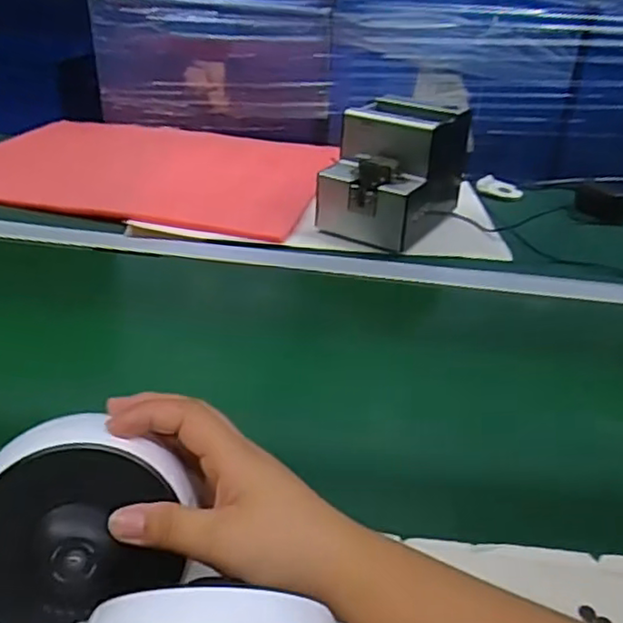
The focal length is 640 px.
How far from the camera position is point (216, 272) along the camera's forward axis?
124.9 cm

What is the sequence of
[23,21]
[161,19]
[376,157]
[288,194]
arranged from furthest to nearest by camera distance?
[23,21] > [161,19] > [288,194] > [376,157]

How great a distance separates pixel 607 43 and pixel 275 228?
0.645 meters

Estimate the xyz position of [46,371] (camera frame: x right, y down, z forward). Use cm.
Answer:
(-50.2, 11.4, 121.3)

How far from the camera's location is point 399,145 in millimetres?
784

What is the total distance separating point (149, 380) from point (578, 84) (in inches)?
37.03

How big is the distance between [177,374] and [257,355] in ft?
0.533

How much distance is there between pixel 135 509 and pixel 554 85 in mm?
1036

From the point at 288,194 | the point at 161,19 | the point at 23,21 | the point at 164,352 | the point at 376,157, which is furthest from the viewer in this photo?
the point at 23,21

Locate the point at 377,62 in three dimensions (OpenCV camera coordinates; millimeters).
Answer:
(111, -421, 1081)

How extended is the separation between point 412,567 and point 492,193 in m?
0.820

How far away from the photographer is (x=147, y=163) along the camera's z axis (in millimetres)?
1022

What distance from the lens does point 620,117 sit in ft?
3.562

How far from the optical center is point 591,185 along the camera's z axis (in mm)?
946

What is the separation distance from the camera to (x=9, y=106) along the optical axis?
8.057ft

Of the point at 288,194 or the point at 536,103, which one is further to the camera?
the point at 536,103

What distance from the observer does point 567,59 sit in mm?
1050

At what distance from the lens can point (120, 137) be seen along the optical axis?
1.105 m

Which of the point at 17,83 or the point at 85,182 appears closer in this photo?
the point at 85,182

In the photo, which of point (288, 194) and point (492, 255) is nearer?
point (492, 255)

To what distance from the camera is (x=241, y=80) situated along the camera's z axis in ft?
3.638

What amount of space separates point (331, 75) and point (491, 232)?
0.435 m

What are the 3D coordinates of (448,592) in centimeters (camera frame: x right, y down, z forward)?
(5.7, 11.7, 26.7)
